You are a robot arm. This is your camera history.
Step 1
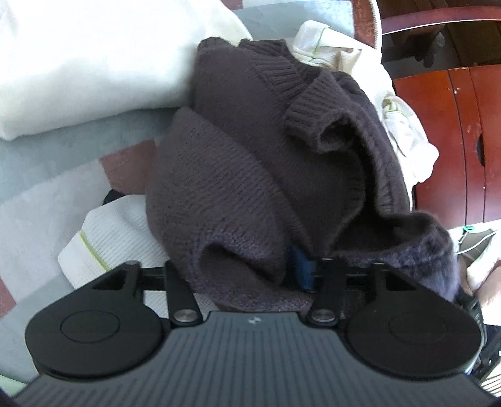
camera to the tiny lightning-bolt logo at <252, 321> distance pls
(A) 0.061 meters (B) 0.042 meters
A
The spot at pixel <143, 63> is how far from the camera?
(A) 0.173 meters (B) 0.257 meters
A
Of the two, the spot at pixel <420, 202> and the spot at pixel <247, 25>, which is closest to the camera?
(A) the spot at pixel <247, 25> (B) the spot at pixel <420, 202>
A
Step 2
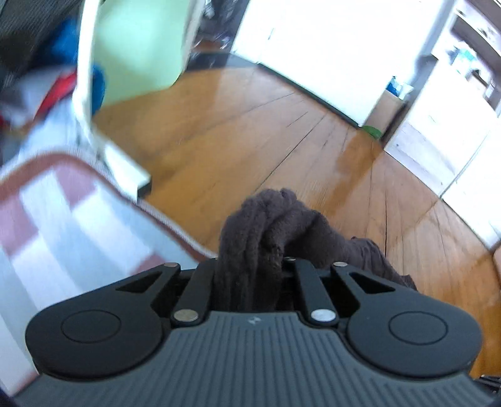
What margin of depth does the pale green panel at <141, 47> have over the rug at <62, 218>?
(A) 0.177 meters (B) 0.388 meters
A
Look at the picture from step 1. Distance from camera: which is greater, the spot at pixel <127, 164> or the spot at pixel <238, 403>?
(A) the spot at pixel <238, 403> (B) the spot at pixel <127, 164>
B
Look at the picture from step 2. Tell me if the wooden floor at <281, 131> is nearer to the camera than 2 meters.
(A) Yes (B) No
A
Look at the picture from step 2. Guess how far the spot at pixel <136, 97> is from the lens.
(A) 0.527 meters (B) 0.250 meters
A
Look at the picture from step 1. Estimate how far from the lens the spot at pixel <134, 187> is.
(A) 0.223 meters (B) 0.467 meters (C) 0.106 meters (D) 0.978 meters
A
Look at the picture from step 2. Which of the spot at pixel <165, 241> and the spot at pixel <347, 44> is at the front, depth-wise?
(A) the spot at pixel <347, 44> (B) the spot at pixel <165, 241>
B
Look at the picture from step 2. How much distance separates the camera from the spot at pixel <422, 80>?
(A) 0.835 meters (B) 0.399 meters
A
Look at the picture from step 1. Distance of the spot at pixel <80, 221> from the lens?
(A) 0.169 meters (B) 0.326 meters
A
